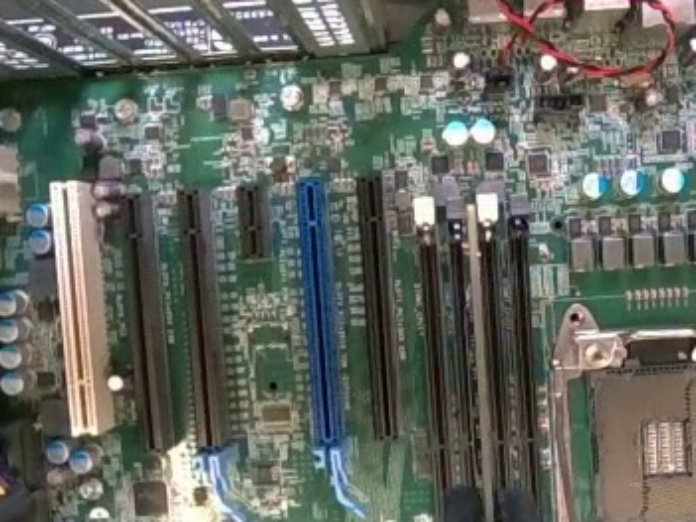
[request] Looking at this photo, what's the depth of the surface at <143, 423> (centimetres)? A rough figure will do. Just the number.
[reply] 27
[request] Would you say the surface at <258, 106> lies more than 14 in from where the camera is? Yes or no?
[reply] no
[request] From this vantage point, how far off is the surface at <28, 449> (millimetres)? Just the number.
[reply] 277
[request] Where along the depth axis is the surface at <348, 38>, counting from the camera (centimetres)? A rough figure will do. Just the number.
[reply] 26
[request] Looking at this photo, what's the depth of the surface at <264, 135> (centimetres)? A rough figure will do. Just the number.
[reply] 28
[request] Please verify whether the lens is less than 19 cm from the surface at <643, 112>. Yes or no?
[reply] no
